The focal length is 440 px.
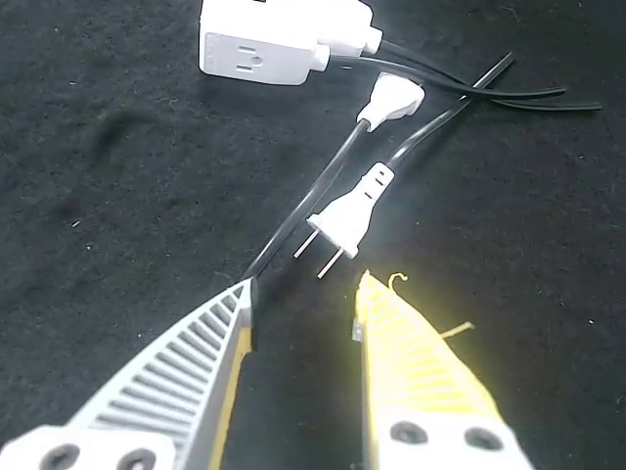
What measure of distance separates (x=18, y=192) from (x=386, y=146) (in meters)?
0.153

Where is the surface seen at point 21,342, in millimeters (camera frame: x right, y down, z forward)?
(-96, 39, 152)

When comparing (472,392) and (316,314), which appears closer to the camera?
(472,392)

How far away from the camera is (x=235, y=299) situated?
0.118 meters

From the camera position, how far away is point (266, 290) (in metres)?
0.174

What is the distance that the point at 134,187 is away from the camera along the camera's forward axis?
0.580ft

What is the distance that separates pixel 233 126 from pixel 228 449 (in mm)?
127

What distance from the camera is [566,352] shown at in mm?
188

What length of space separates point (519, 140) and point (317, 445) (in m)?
0.171

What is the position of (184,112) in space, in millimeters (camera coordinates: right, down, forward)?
(-50, -50, 192)

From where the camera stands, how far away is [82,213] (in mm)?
170

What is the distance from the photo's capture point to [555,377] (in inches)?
7.22

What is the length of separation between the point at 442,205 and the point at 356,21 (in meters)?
0.091

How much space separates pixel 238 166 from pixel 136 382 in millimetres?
115

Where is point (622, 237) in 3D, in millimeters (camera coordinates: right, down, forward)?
(154, 4, 213)

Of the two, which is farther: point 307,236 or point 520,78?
point 520,78

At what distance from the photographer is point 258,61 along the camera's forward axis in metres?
0.185

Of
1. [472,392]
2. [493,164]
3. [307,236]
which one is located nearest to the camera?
[472,392]

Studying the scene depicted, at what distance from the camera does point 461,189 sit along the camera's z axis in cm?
20.6

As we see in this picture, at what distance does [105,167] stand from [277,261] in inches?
3.06

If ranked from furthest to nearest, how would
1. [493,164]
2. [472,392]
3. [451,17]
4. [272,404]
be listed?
1. [451,17]
2. [493,164]
3. [272,404]
4. [472,392]

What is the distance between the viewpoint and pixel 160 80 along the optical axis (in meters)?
0.194

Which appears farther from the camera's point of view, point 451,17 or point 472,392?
point 451,17
